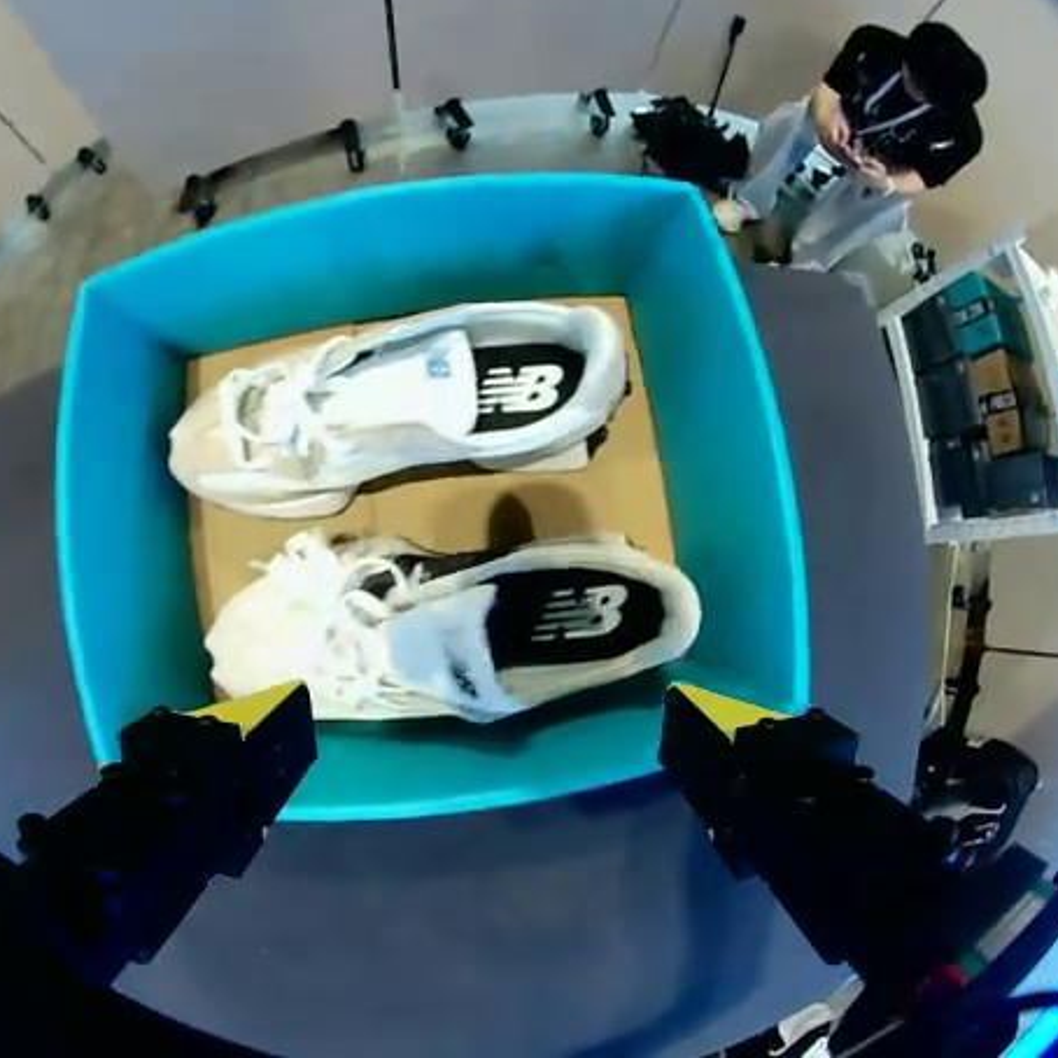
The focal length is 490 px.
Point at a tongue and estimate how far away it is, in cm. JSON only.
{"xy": [422, 383], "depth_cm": 24.9}
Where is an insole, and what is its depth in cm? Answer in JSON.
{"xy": [527, 381], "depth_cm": 29.7}
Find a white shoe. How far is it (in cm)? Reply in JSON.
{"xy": [732, 213], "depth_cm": 118.9}
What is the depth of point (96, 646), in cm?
19.4
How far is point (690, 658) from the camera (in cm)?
32.4
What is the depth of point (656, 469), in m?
0.345
